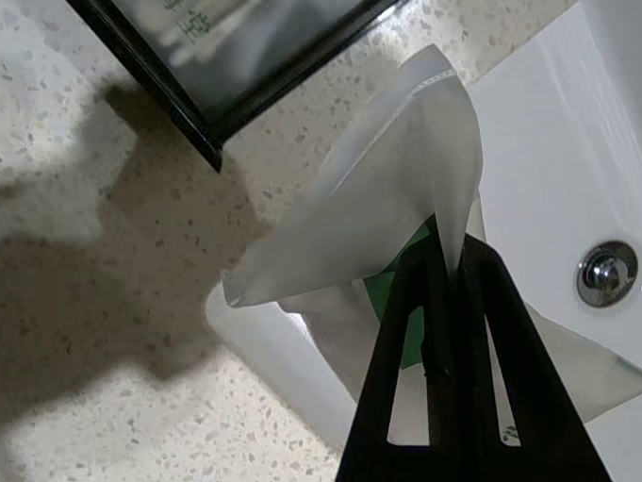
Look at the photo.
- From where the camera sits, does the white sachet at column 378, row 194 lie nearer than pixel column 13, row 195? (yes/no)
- yes
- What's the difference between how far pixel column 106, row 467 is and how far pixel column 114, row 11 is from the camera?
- 6.5cm
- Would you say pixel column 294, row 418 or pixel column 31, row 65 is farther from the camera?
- pixel column 294, row 418
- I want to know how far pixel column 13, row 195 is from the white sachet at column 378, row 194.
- 16.6cm
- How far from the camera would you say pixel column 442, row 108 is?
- 12.3cm
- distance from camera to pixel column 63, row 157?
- 24.0cm
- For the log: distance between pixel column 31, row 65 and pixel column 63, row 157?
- 3.2cm
